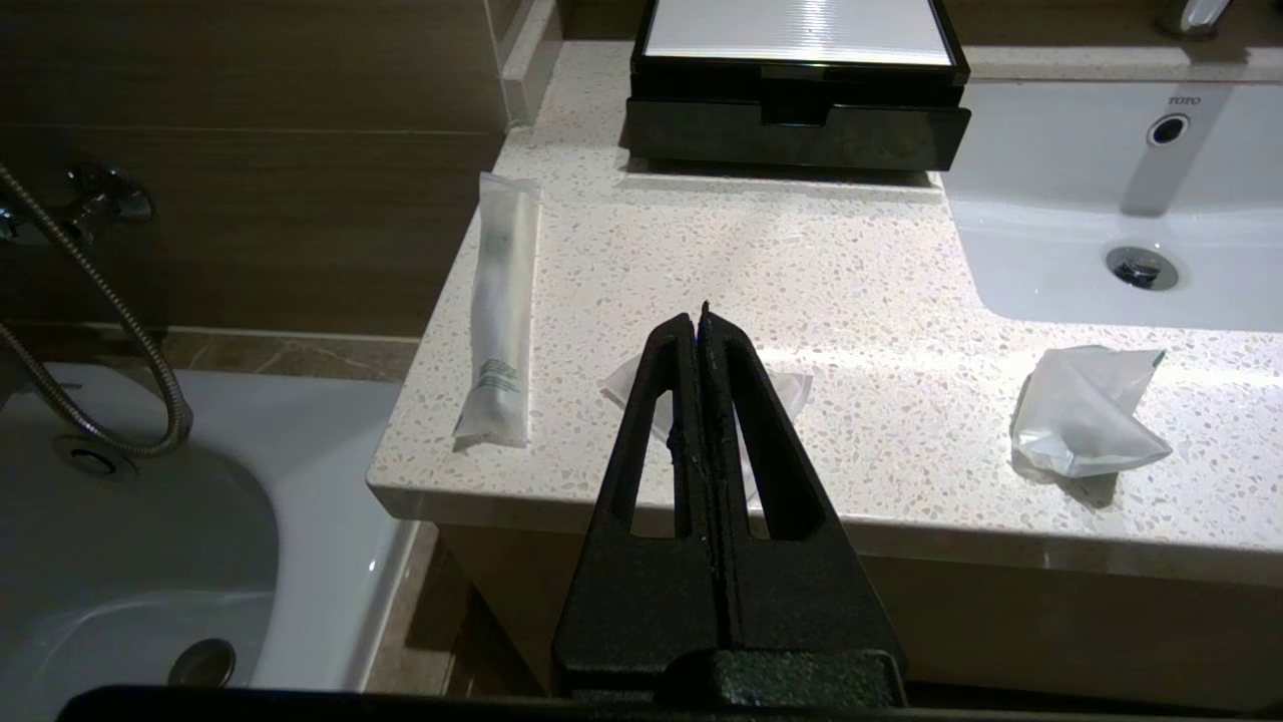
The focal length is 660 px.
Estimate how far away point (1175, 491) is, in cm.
29.0
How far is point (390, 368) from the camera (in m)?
0.684
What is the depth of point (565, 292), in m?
0.384
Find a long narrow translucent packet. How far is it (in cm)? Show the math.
Position in the image: (498, 311)
Endpoints: (470, 311), (529, 314)
Size in pixels = sqrt((529 - 470)^2 + (314 - 311)^2) = 59 px
Real size: about 3.2 cm
Distance = focal length * real size / size in pixels = 660 * 3.2 / 59 = 35.8 cm
